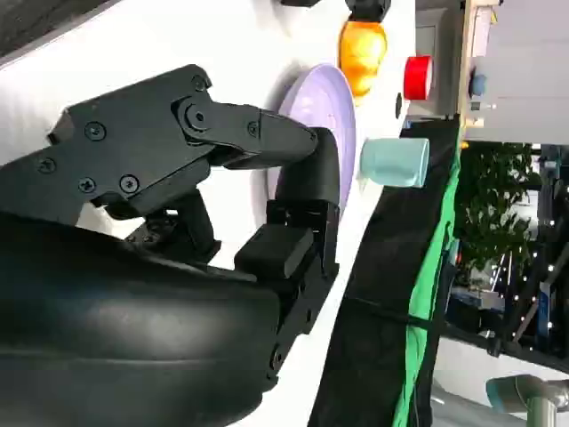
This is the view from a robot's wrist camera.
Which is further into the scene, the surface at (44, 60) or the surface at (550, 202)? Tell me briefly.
I'd go with the surface at (550, 202).

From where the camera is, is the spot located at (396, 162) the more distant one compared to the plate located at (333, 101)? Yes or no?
Yes

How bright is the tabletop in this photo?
The tabletop is very bright and looks washed out to nearly plain white.

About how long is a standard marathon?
A standard marathon is about 42.2 kilometres long.

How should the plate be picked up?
Grip it gently by the rim.

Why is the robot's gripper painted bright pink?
It isn't pink; it's black.

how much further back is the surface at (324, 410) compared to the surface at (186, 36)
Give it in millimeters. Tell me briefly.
That's about 618mm.

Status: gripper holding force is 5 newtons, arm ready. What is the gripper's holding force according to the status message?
5 newtons

